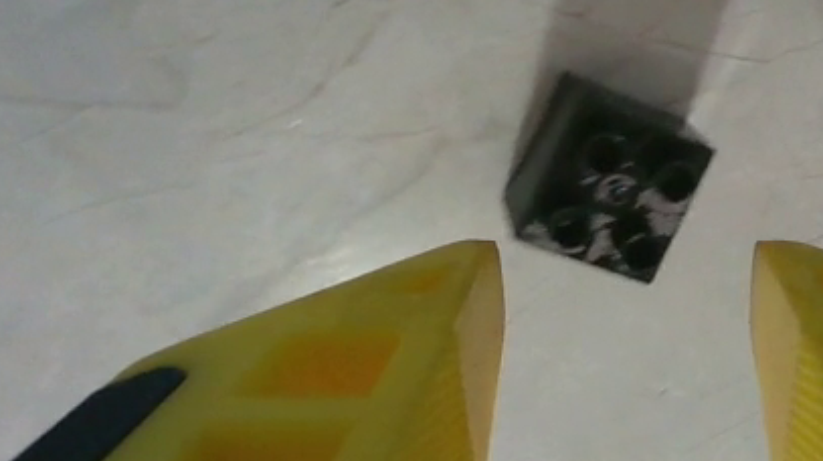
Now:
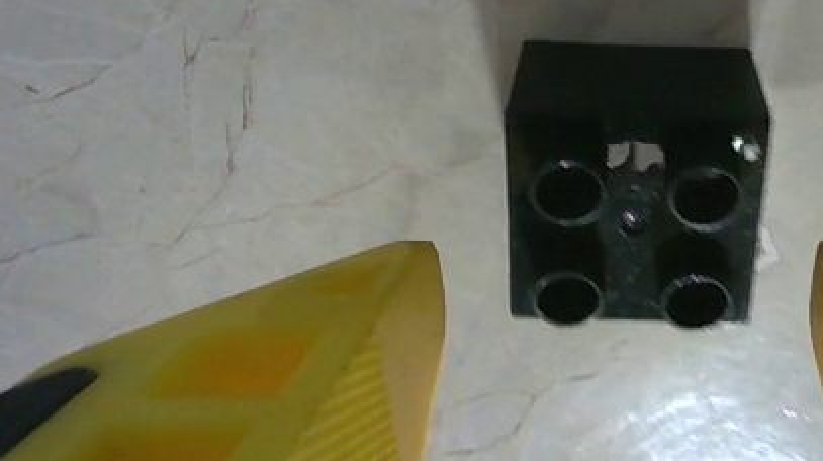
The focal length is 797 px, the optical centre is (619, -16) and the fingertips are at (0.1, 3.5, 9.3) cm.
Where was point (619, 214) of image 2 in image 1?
[614, 185]
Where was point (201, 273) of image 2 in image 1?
[238, 168]
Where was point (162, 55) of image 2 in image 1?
out of view
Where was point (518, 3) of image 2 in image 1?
[569, 45]
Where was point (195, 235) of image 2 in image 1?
[254, 134]
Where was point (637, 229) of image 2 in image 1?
[621, 198]
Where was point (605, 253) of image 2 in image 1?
[596, 209]
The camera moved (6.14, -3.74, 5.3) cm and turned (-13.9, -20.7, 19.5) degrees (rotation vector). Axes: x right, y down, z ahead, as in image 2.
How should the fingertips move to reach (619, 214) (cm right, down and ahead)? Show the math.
Match in image 1: (614, 185)
Lens distortion: small
Corrected for the turn = (614, 185) rotated by (13.9, 20.7, -19.5) degrees = (945, -64)
Parallax in x = 945 − 619 = 326 px
Pixels from centre = 945 − 619 = 326 px
Depth = (focal length × move right − pixels from centre × move ahead) / parallax = (797 × 6.14 − 326 × 5.3) / 326 = (4893.58 − 1727.8) / 326 = 3165.78 / 326 = 9.7 cm
Right of the camera = (x − centre x) × depth / focal length = (619 − 619) × 9.7 / 797 = 0.0 cm
Down from the camera = (y − centre y) × depth / focal length = (214 − (-16)) × 9.7 / 797 = 2.8 cm
Offset = (right, down, depth) − fingertips = (0.0, 2.8, 9.7) − (0.1, 3.5, 9.3) = (-0.1, -0.7, 0.4) cm
Between the fingers? maybe
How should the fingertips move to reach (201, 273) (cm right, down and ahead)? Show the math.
Match in image 1: (238, 168)
Lens distortion: small
Corrected for the turn = (238, 168) rotated by (13.9, 20.7, -19.5) degrees = (596, 23)
Parallax in x = 596 − 201 = 395 px
Pixels from centre = 596 − 619 = -23 px
Depth = (focal length × move right − pixels from centre × move ahead) / parallax = (797 × 6.14 − (-23) × 5.3) / 395 = (4893.58 − (-121.9)) / 395 = 5015.48 / 395 = 12.7 cm
Right of the camera ≈ -6.8 cm
Down from the camera ≈ 4.7 cm
Offset = (right, down, depth) − fingertips = (-6.8, 4.7, 12.7) − (0.1, 3.5, 9.3) = (-6.9, 1.2, 3.4) cm
Between the fingers? no
